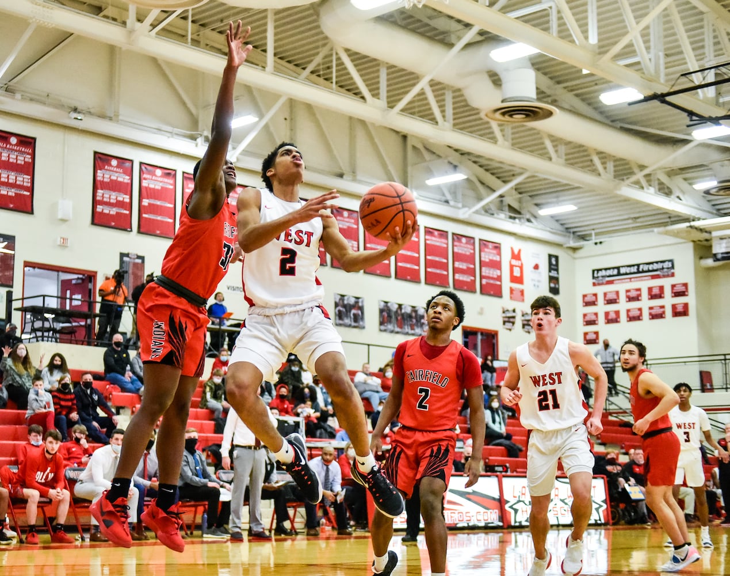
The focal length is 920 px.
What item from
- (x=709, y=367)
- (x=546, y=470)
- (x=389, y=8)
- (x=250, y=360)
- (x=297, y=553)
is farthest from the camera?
(x=709, y=367)

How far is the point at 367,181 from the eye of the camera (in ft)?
82.1

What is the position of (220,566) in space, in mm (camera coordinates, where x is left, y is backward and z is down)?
(1219, -7723, 2338)

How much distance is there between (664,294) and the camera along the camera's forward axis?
29391mm

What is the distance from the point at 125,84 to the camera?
20.5m

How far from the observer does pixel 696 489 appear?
1316cm

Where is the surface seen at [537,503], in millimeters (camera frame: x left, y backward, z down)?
(-1302, -6934, 1626)

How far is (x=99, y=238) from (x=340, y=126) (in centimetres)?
790

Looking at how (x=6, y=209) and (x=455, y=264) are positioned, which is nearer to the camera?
(x=6, y=209)

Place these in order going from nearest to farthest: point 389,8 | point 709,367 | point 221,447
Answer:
point 221,447 < point 389,8 < point 709,367

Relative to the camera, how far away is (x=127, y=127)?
66.0 ft

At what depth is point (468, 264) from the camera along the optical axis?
2764cm

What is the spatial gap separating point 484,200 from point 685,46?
9195 millimetres

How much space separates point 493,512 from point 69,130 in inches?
464

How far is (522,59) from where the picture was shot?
1894 cm

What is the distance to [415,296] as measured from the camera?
25.9 m

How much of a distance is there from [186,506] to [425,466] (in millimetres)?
6374

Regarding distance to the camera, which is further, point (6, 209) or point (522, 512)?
point (6, 209)

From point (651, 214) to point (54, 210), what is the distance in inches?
742

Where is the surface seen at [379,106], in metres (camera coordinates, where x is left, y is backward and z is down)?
(-0.31, -19.94, -3.94)

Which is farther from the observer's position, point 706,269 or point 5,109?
point 706,269

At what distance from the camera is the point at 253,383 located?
5328 millimetres

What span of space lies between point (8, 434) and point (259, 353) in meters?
8.94
